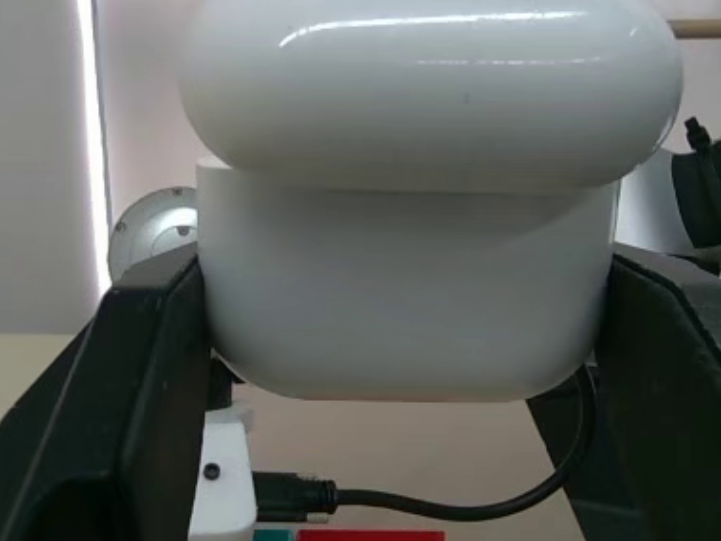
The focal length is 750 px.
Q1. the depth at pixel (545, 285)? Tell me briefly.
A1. Roughly 8.7 cm.

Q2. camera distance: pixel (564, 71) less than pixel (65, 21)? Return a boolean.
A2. True

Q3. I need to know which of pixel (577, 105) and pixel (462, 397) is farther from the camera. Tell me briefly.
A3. It would be pixel (462, 397).

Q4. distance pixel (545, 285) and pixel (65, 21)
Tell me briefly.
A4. My estimate is 92.6 cm.

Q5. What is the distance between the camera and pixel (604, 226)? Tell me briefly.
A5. It's about 8.7 cm away.

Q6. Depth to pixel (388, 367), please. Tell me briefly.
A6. I'd estimate 9.1 cm.

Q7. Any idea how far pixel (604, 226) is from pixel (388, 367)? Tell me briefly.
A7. ~3.0 cm

